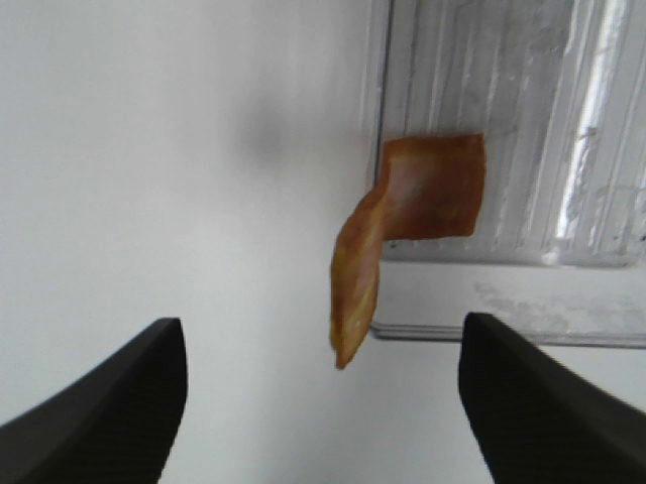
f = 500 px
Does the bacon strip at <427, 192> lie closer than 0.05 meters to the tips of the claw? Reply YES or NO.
NO.
